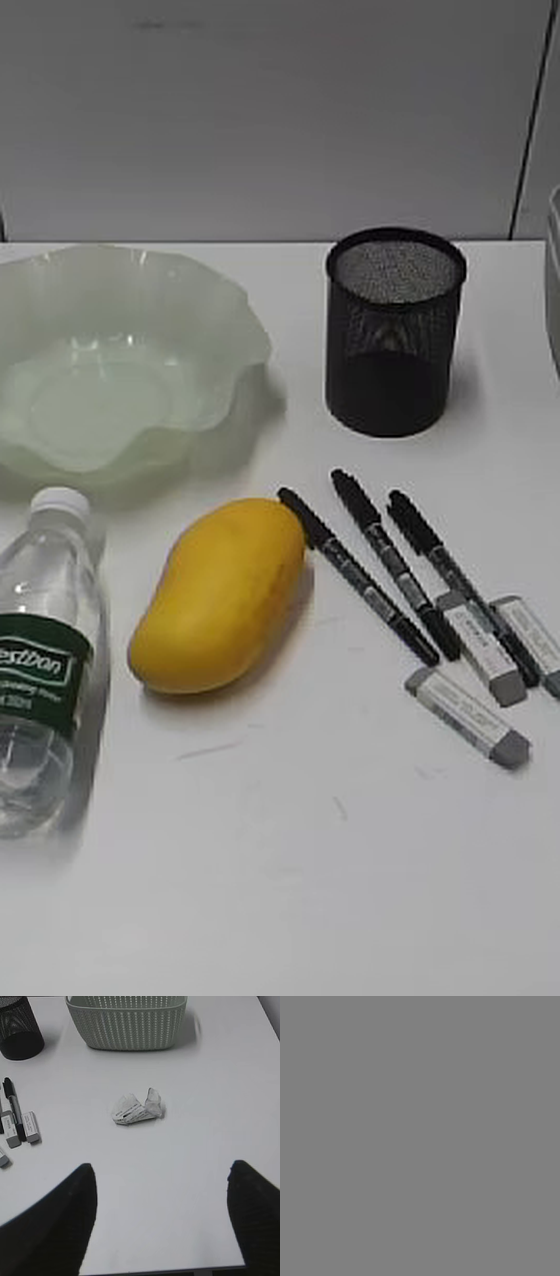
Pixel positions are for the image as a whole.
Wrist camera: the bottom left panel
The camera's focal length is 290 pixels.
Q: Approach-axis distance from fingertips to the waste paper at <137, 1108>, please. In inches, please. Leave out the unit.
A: 11.5
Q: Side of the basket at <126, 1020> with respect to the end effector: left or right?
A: left
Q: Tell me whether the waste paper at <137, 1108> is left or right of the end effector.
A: left
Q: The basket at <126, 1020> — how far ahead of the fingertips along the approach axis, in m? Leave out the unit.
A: 0.397
